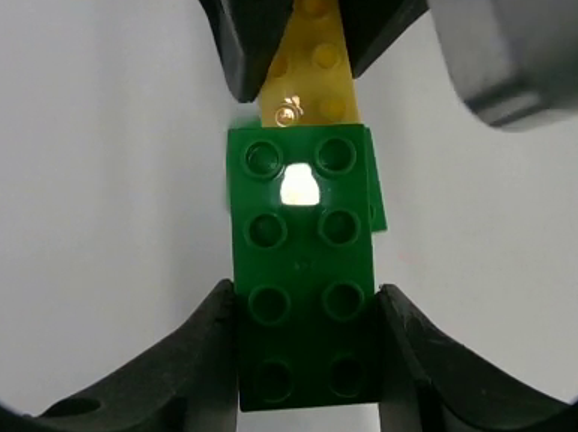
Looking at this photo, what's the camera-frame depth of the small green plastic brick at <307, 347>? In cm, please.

13.0

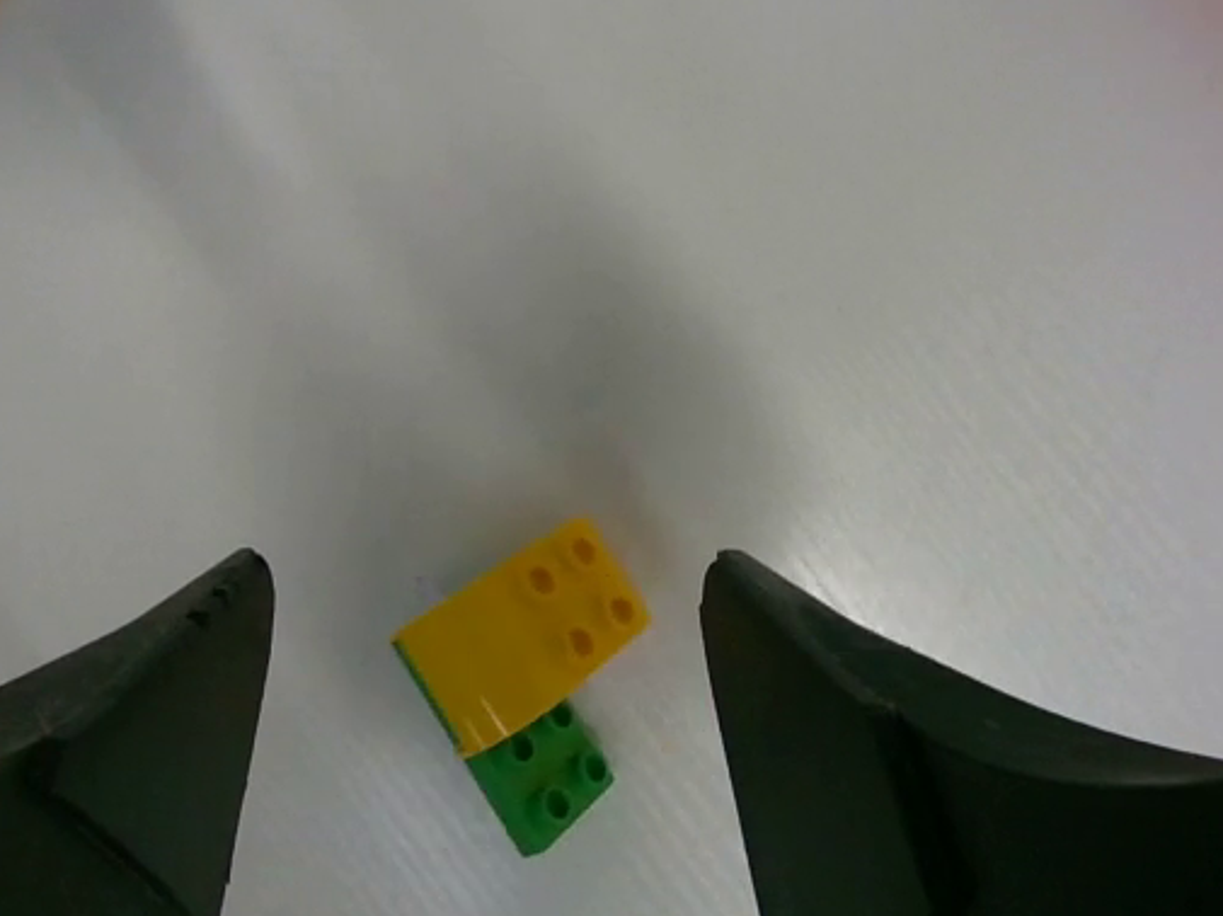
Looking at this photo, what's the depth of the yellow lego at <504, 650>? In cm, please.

20.3

